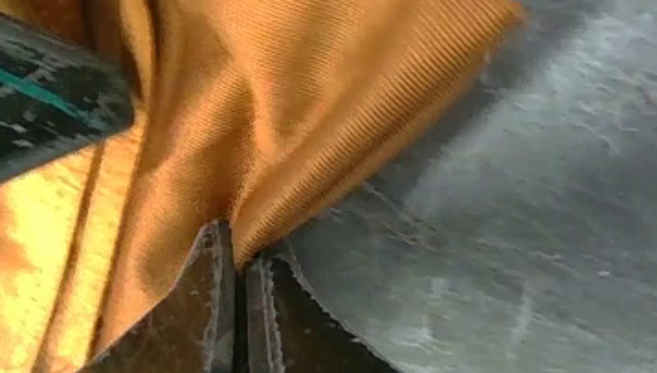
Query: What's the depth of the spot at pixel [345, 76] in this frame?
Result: around 4.9 inches
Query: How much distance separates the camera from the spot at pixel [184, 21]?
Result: around 5.5 inches
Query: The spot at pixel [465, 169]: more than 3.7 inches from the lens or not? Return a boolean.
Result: true
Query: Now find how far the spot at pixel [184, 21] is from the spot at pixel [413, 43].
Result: around 1.8 inches
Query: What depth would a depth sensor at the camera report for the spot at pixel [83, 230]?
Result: around 6.6 inches
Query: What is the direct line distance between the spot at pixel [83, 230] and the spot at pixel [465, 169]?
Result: around 3.3 inches
